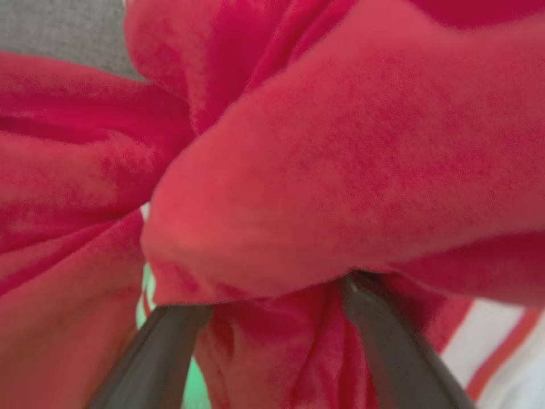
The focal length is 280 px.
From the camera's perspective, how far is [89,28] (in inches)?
3.52

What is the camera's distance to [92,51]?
3.57 inches

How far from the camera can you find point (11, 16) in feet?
0.283

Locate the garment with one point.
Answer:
[373,141]

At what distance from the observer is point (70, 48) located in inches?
3.53

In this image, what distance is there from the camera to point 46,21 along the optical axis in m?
0.088

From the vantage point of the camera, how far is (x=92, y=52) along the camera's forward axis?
0.298 feet

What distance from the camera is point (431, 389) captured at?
5.4 centimetres

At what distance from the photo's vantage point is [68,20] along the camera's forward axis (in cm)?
8.8
